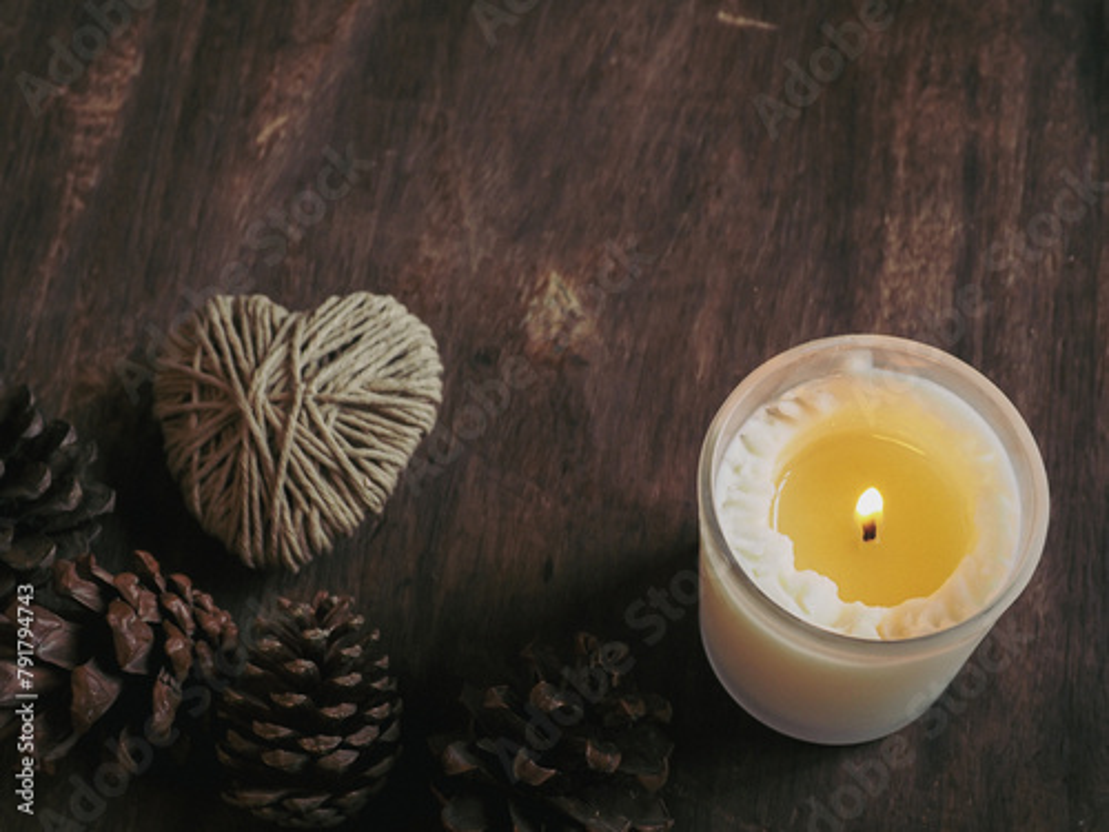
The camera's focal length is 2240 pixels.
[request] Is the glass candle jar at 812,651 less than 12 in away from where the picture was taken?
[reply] No
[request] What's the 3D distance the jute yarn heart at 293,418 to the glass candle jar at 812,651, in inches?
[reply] Approx. 5 in
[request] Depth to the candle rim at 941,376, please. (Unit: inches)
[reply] Approx. 20 in
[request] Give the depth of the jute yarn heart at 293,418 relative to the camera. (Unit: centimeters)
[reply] Approx. 53 cm
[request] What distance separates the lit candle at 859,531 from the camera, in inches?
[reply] Approx. 19 in
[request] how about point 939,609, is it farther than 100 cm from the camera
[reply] No
